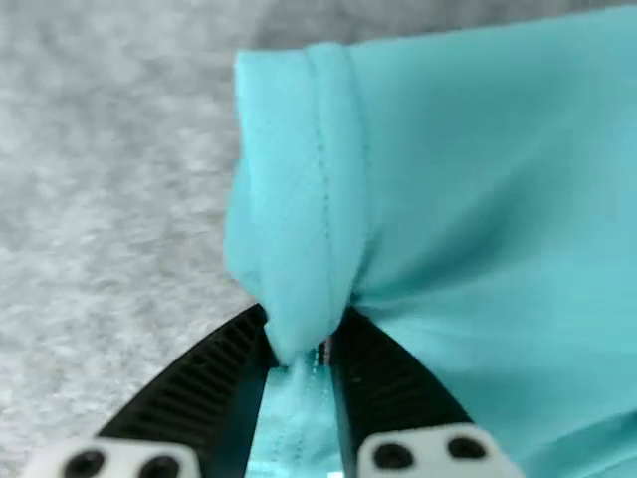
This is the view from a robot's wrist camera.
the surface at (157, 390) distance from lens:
9.2 centimetres.
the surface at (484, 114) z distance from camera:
10.5 centimetres.
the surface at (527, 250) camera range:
12.1 centimetres.
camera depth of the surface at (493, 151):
10.9 centimetres.
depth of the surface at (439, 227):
11.8 centimetres.
